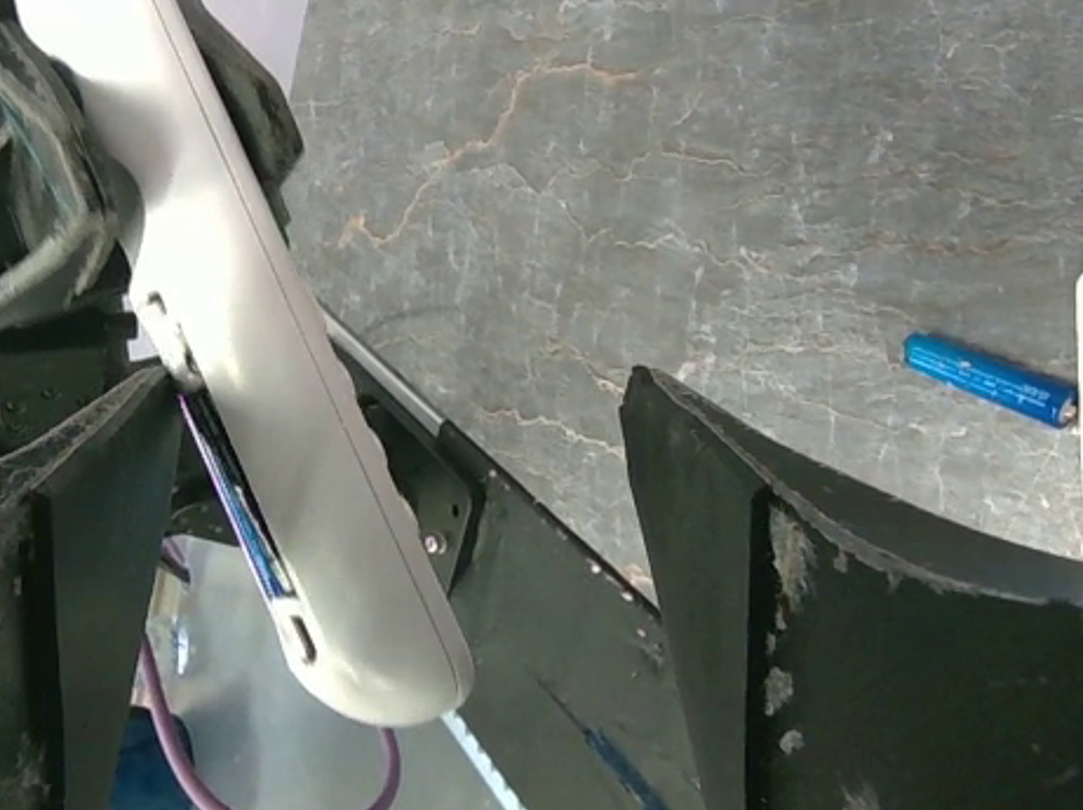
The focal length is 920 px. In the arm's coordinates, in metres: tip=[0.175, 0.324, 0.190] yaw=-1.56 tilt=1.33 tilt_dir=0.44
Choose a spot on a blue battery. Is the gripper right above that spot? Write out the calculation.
Blue battery: pixel (1037, 395)
Spot straight below the gripper: (400, 390)
Gap right in the picture: about 0.015 m
Gap up in the picture: about 0.003 m
Picture right, in the arm's axes = (cos(yaw), sin(yaw)) = (cos(-1.56), sin(-1.56)) = (0.011, -1.000)
Picture up, in the arm's axes = (-sin(yaw), cos(yaw)) = (1.000, 0.011)
Move = gap right * picture right + gap up * picture up = 0.015 * (0.011, -1.000) + 0.003 * (1.000, 0.011) = (0.003, -0.015) m
Goal = tip + move = (0.175, 0.324) + (0.003, -0.015) = (0.178, 0.309) m
Length of the move = sqrt(0.003^2 + (-0.015)^2) = 0.015 m
Lined up (within 0.02 m)? 0.015 < 0.02, so yes
